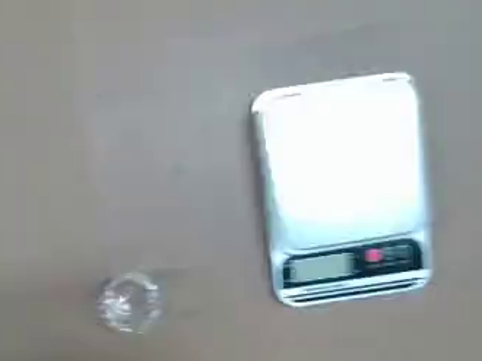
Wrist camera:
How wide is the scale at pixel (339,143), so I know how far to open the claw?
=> About 6 inches
